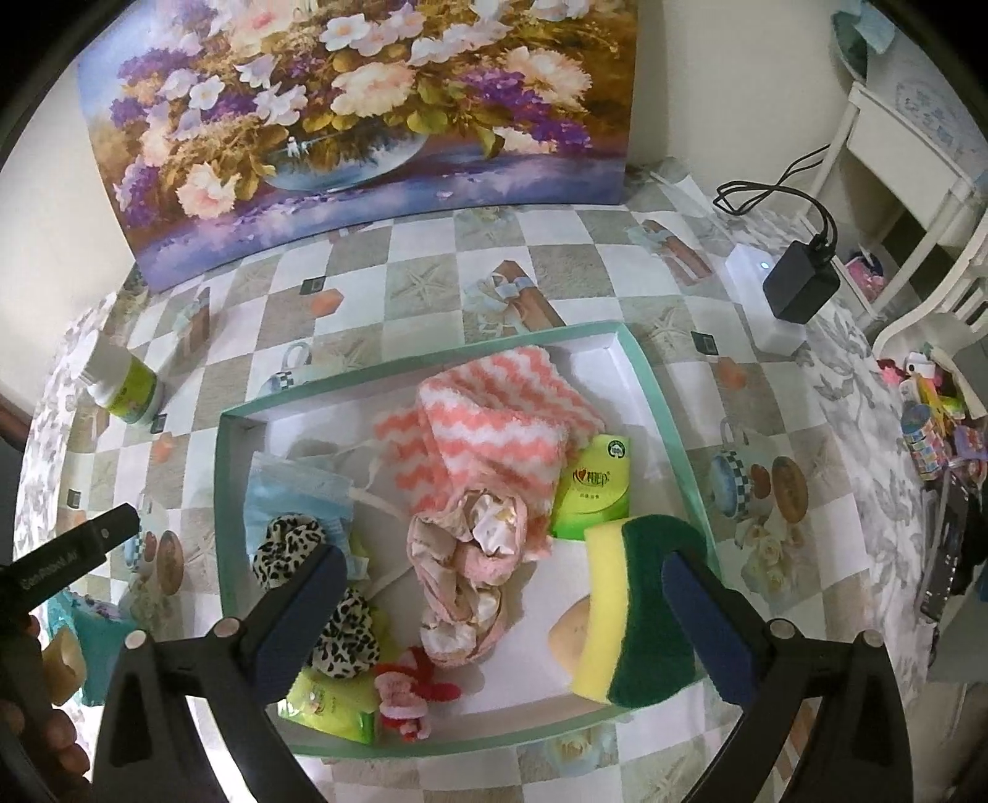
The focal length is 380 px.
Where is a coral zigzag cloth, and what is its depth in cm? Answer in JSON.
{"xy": [499, 419], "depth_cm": 18.5}
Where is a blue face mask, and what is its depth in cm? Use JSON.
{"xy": [283, 486], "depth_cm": 20.3}
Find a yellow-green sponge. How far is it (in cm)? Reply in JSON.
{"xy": [636, 659], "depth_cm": 14.3}
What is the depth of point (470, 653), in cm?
17.4
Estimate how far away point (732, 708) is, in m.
0.171
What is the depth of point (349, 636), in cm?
16.4
